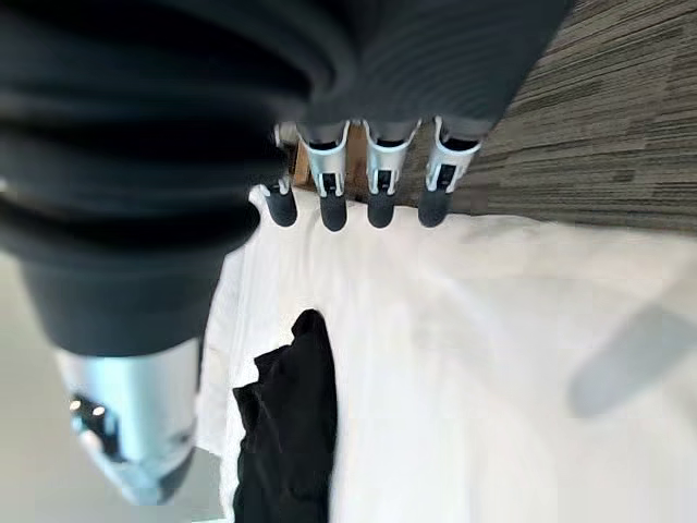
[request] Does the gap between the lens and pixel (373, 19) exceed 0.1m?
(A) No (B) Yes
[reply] A
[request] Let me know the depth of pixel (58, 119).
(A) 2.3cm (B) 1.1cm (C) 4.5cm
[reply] C
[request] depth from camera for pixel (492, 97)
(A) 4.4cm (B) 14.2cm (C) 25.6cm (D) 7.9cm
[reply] D
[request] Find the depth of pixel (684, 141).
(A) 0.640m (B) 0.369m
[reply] A
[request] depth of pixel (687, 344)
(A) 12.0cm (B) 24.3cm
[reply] A
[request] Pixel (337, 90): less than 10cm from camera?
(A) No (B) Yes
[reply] B
